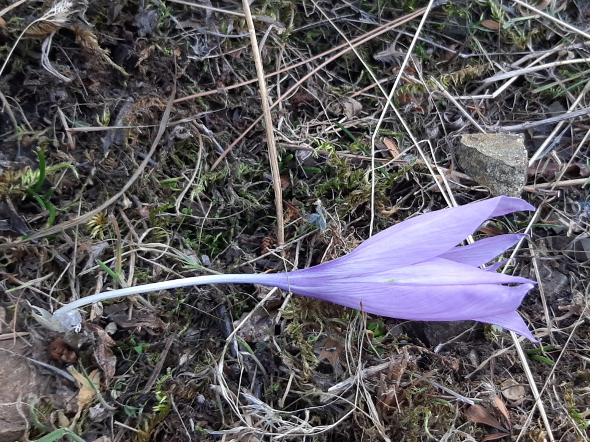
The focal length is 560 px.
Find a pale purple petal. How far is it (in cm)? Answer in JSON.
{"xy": [417, 292], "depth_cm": 11.7}
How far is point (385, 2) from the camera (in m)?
0.17
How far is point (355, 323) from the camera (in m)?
0.14
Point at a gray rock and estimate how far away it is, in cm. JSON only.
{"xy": [495, 161], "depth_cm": 14.9}
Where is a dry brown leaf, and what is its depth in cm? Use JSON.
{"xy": [105, 354], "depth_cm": 12.5}
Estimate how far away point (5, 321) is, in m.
0.12
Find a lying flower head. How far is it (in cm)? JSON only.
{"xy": [400, 275], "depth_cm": 12.0}
